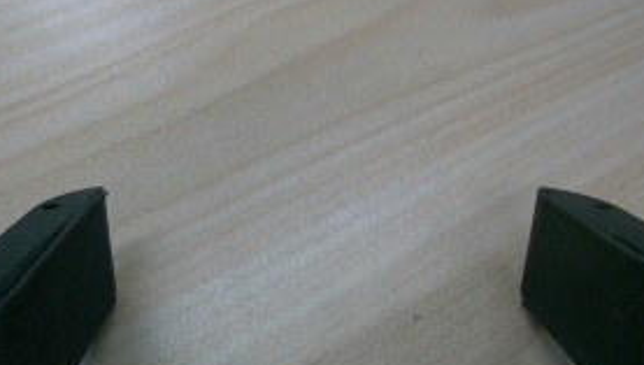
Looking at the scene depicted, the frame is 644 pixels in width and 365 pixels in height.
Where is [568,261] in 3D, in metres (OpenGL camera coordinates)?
(0.038, -0.012, -0.082)

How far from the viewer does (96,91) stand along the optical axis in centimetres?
12.2

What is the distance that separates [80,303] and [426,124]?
0.287ft

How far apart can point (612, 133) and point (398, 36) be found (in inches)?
2.30

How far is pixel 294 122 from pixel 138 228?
1.75 inches

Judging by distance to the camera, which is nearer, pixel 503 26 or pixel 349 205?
pixel 349 205

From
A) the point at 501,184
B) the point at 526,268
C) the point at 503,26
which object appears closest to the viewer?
the point at 526,268

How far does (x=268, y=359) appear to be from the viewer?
9.7 cm

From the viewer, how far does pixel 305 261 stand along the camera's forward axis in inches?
4.20

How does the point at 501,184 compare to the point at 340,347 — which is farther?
the point at 501,184

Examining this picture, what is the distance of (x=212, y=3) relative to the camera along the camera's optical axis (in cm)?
14.0

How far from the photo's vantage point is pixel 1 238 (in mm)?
66

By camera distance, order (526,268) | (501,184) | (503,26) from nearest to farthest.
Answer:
1. (526,268)
2. (501,184)
3. (503,26)

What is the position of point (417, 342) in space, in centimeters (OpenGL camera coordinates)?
(1.8, -3.1, -10.1)

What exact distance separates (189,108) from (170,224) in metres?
0.031

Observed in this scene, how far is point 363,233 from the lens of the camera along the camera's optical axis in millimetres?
111

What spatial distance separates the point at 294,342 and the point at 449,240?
0.132 feet

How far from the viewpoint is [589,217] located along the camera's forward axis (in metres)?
0.080

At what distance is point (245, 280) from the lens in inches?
4.07

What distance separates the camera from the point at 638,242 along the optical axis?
2.83 inches

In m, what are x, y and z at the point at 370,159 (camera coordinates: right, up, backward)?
(0.011, 0.005, -0.120)

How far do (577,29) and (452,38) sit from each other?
1.44 inches

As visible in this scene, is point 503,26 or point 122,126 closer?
point 122,126
